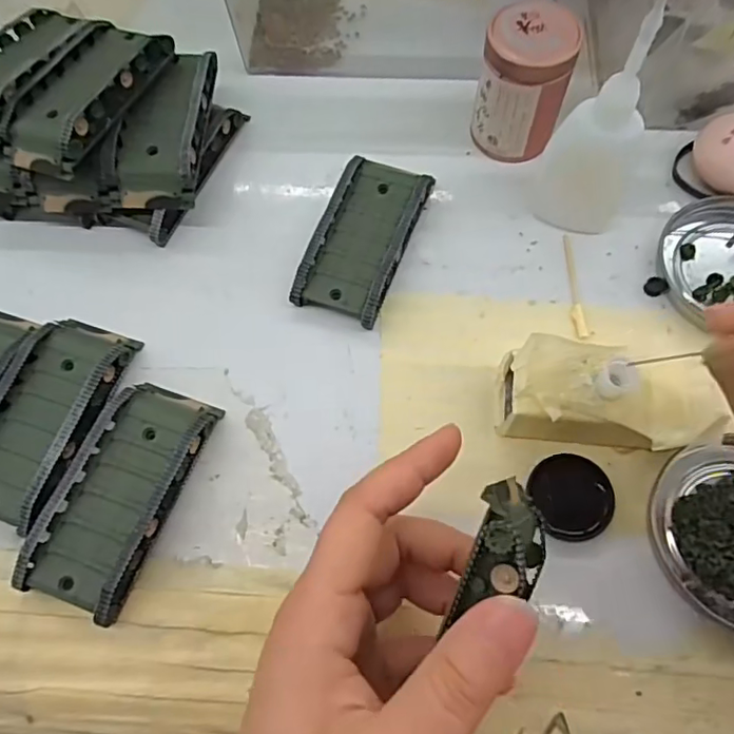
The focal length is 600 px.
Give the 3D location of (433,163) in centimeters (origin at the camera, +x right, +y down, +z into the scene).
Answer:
(3.8, -11.4, 33.6)

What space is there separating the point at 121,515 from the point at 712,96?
1.176 feet

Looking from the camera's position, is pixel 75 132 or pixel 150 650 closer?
pixel 150 650

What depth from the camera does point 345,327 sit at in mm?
296

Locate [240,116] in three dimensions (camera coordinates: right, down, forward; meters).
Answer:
(-0.072, -0.143, 0.343)

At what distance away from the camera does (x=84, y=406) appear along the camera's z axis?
267 millimetres

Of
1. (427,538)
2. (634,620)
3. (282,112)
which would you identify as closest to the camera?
(427,538)

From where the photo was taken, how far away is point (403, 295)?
11.87 inches

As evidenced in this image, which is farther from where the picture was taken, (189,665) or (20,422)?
(20,422)

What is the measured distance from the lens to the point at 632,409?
0.789 ft

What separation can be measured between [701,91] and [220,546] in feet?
1.103

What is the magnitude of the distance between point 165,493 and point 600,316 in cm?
21.7

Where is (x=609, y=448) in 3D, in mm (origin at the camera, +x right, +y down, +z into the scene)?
(108, 37, 268)

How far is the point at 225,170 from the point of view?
1.103 ft

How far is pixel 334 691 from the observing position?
0.171 metres

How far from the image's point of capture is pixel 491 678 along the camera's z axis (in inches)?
6.13

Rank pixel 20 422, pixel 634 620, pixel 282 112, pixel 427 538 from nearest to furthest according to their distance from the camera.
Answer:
pixel 427 538
pixel 634 620
pixel 20 422
pixel 282 112

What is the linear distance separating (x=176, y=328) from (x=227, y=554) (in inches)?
4.55

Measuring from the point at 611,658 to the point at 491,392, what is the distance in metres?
0.118

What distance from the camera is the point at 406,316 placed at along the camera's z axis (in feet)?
0.977

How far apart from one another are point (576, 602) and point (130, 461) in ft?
0.645

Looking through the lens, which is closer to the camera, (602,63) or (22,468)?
(22,468)

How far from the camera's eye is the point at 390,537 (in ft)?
0.708
